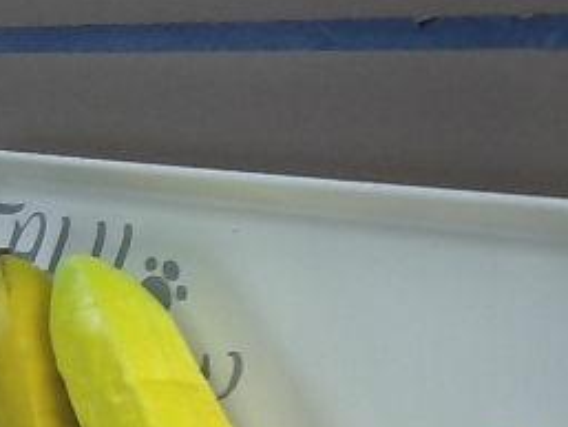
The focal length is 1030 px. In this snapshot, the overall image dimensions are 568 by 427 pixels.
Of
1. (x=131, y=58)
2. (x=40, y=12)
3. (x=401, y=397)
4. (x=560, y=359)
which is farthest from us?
(x=40, y=12)

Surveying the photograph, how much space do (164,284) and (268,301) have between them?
0.137ft

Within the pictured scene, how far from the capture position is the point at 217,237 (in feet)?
1.085

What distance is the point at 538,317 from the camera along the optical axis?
267 millimetres

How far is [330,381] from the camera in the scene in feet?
0.985

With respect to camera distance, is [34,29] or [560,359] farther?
[34,29]

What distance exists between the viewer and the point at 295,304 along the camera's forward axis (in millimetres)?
311

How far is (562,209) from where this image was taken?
259 mm

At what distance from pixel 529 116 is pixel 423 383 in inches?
3.12

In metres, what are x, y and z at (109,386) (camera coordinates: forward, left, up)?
(0.303, 0.051, -0.051)

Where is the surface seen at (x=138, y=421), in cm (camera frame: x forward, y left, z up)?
(29.5, 4.2, -6.0)

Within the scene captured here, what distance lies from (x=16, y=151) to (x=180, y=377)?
0.113 metres

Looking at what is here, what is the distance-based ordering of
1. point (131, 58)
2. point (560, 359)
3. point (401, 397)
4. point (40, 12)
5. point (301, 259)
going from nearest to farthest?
point (560, 359) → point (401, 397) → point (301, 259) → point (131, 58) → point (40, 12)

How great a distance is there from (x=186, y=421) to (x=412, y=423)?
0.065m

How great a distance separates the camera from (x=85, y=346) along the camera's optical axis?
1.026 feet

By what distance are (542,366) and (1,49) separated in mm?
242

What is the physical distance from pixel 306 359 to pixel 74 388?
0.071 metres

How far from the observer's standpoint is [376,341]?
0.293 meters

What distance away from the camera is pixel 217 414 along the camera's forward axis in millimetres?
308

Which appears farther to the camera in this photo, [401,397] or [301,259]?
[301,259]

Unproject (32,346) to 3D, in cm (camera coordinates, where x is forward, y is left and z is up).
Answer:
(32.6, 7.8, -4.2)

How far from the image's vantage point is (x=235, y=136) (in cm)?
33.5
